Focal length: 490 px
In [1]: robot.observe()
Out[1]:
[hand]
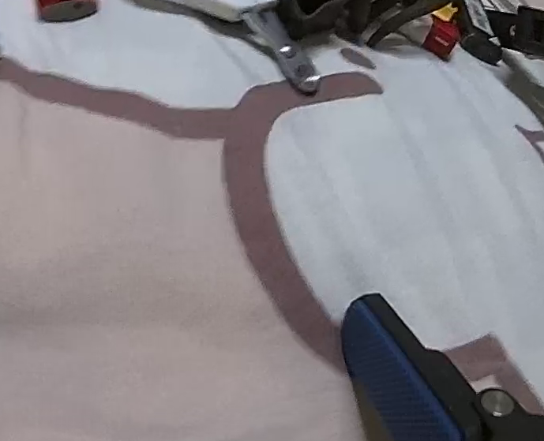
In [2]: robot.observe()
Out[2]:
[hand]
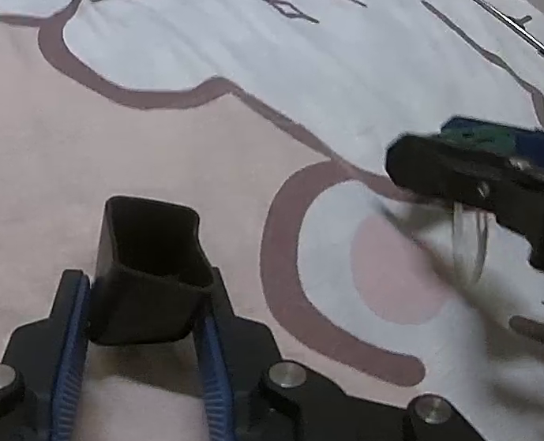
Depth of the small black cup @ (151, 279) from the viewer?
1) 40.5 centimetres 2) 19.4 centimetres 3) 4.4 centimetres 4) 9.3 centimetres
4
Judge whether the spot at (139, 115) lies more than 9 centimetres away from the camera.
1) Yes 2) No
1
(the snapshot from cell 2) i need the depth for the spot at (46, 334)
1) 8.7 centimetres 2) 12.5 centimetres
1
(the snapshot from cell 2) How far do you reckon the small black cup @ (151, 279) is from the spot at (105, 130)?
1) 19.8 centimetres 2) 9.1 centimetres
2
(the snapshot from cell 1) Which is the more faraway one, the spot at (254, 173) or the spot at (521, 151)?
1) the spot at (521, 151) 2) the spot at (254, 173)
1
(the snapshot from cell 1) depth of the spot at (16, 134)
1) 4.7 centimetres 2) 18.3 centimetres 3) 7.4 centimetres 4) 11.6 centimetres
4
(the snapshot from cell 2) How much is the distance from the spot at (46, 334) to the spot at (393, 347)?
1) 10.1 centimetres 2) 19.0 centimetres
1
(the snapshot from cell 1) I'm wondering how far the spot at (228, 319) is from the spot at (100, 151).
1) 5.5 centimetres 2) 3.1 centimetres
1
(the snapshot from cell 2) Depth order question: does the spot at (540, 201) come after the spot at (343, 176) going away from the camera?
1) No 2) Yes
1
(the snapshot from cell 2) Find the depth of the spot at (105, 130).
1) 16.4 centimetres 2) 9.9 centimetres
1
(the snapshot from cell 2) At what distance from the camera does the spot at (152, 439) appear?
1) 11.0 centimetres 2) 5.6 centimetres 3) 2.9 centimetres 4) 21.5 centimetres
1
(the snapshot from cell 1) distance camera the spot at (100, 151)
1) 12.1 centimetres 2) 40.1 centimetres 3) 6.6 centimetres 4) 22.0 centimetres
1
